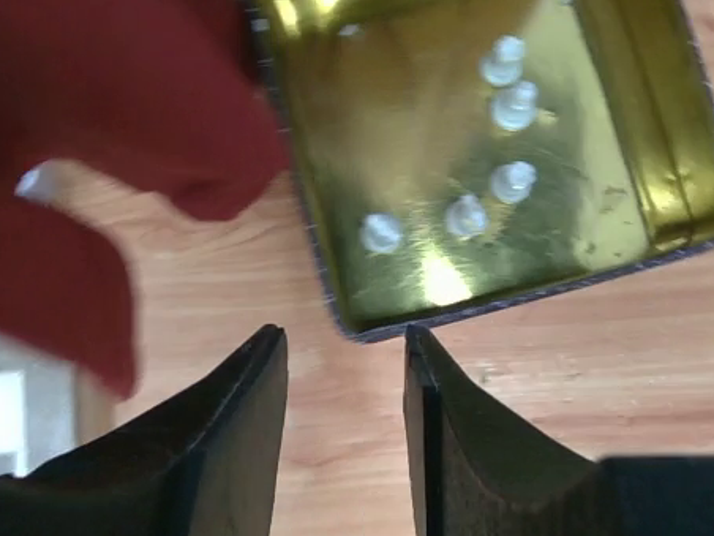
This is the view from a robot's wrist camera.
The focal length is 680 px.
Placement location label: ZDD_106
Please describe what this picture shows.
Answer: A gripper's two black fingers are positioned above a light wooden surface, near a shiny gold tray holding small translucent pieces and a blurred dark red object.
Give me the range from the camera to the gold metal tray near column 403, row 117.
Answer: About 32.0 cm
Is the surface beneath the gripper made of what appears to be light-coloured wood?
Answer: Yes, it appears so.
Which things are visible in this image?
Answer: A gold tray, small translucent pieces, a dark red object, a wooden surface, and black gripper fingers are visible.
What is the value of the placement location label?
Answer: The placement location label is ZDD_106.
